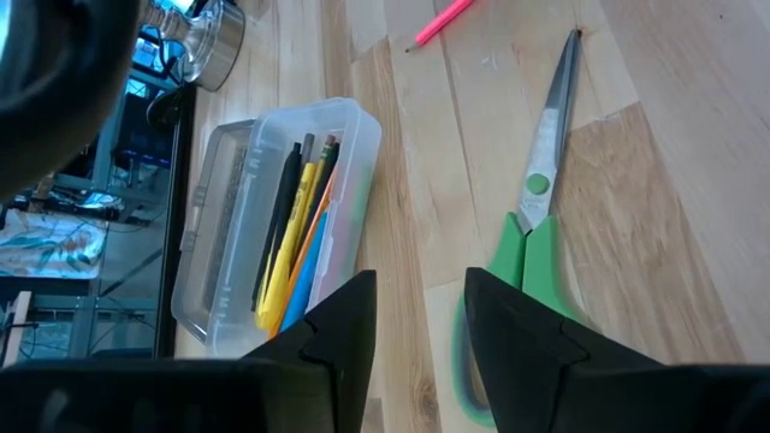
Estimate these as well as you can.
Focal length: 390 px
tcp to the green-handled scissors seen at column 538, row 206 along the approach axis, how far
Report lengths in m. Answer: ~0.084 m
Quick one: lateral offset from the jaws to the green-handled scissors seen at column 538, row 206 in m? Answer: 0.063 m to the right
